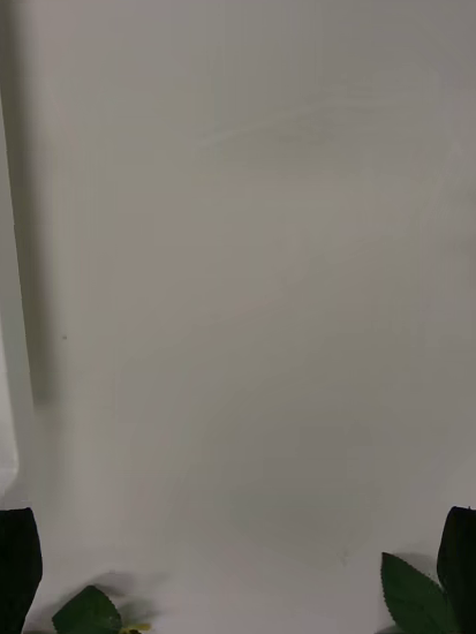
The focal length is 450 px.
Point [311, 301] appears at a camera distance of 11.0 in.
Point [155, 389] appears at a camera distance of 11.2 in.
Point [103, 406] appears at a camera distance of 11.2 in.
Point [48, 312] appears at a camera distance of 10.6 in.
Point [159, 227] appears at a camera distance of 10.4 in.
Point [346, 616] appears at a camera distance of 12.9 in.
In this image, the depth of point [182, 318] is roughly 10.8 in.
